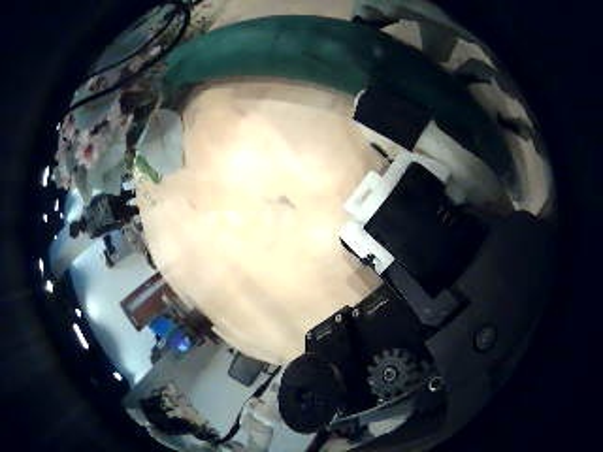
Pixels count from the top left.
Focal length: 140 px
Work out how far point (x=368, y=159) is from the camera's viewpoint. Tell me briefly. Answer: 6.4cm.
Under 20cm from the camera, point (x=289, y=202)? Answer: yes
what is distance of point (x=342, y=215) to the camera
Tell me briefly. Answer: Roughly 8.2cm from the viewpoint.
